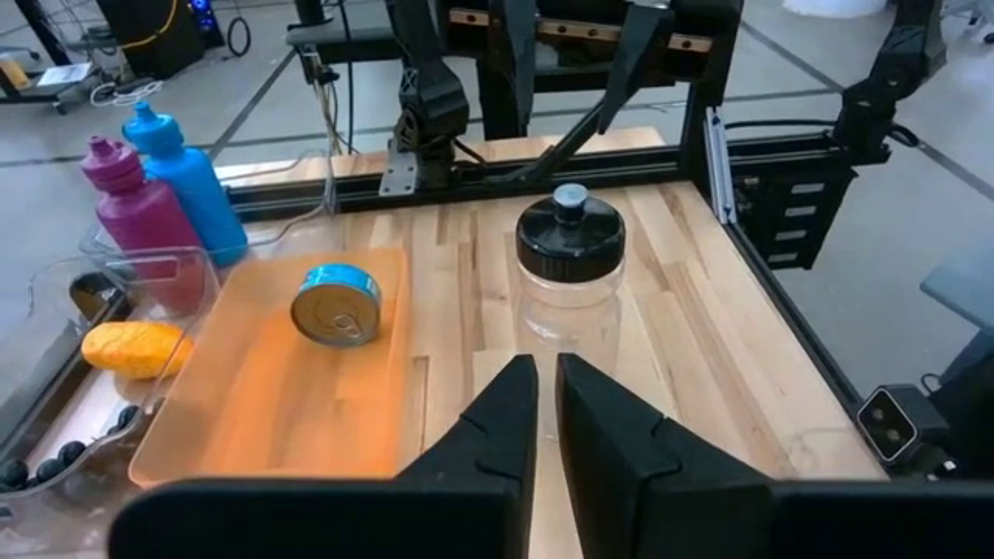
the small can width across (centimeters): 8.2
